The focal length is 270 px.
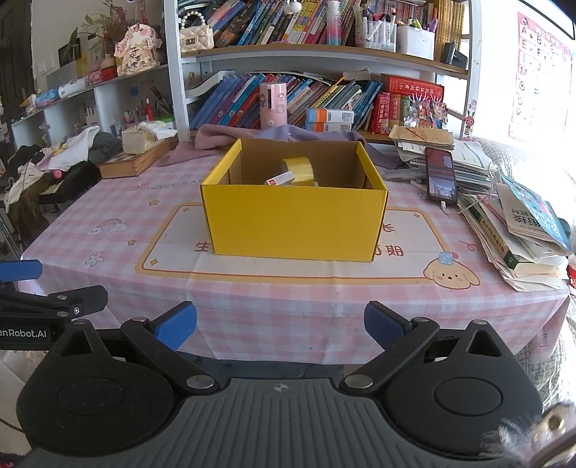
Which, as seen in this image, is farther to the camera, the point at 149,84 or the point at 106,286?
the point at 149,84

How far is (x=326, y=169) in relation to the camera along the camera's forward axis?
51.8cm

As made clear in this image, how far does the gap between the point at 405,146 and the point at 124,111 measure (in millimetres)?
1148

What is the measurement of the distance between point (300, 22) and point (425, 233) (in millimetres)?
721

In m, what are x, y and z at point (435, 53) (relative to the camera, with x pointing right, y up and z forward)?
(0.482, 0.579, 0.576)

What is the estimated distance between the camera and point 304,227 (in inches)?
14.05

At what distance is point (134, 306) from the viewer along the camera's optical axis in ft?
1.289

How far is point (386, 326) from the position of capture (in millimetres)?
106

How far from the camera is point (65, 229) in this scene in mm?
478

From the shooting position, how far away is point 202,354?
1.510 feet

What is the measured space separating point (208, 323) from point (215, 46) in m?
0.825

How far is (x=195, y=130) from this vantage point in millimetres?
875

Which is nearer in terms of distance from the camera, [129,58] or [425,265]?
[425,265]

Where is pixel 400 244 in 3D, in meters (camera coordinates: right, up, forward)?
(0.201, -0.007, 0.417)

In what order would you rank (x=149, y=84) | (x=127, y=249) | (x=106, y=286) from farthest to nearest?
1. (x=149, y=84)
2. (x=127, y=249)
3. (x=106, y=286)

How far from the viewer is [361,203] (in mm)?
326

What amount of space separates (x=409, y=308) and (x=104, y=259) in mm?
489

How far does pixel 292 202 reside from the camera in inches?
13.13

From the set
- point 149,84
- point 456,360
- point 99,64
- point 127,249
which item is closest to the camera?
point 456,360

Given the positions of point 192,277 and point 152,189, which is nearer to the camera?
point 192,277

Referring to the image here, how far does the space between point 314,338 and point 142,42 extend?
966 mm

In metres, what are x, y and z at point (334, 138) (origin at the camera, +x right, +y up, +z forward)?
(0.157, 0.296, 0.731)

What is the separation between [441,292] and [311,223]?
0.215 metres
